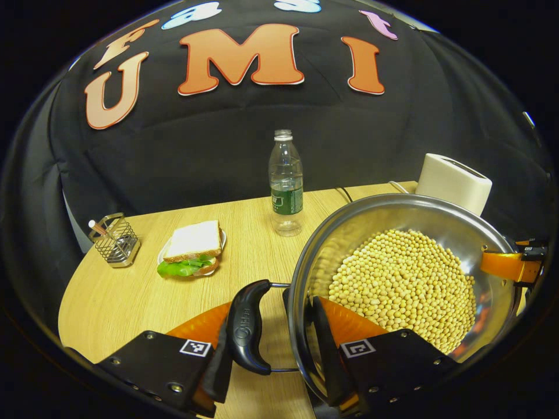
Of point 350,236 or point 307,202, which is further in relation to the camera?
point 307,202

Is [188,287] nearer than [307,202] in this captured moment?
Yes

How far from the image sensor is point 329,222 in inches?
6.61

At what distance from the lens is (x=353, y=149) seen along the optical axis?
576 millimetres

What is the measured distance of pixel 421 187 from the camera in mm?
394

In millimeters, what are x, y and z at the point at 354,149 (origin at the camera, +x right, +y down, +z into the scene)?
(259, -234, 578)

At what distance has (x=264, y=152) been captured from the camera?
557 mm

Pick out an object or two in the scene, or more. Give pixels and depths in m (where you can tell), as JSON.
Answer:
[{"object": "steel pot", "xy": [397, 205], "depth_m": 0.187}, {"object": "wooden table", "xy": [135, 291], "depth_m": 0.245}, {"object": "water bottle", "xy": [285, 180]}, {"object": "plate", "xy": [224, 239]}, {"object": "wire holder", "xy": [115, 240]}]

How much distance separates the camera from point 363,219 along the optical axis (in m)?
0.19

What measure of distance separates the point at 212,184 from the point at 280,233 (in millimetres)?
354

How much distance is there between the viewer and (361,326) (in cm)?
8.2

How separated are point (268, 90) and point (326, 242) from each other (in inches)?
20.27

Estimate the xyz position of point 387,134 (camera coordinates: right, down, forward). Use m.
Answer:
(0.398, -0.314, 0.552)

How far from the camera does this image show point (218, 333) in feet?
0.26

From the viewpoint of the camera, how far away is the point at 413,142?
57.4 cm

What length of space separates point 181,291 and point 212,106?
0.54m

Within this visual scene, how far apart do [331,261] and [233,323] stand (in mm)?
123

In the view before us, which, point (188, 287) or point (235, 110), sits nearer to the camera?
point (188, 287)
